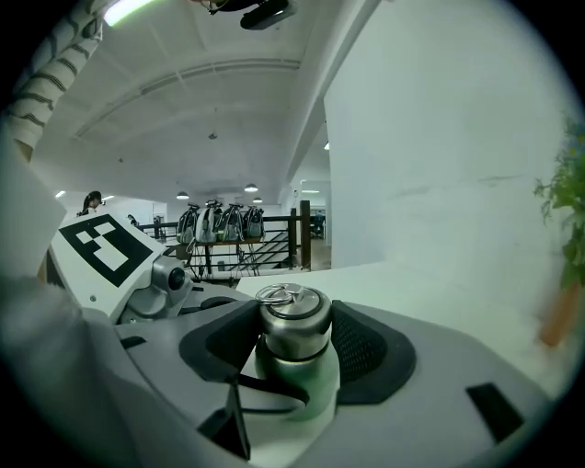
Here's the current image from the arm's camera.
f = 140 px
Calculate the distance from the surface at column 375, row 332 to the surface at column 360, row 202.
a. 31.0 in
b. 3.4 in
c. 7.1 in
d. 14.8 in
a
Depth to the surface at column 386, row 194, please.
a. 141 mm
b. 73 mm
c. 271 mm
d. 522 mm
d
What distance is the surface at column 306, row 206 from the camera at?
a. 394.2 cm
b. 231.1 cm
b
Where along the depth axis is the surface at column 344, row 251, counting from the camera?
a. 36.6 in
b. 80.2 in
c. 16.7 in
a
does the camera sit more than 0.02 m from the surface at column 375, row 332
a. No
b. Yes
b
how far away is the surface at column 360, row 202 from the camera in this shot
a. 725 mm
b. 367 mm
a
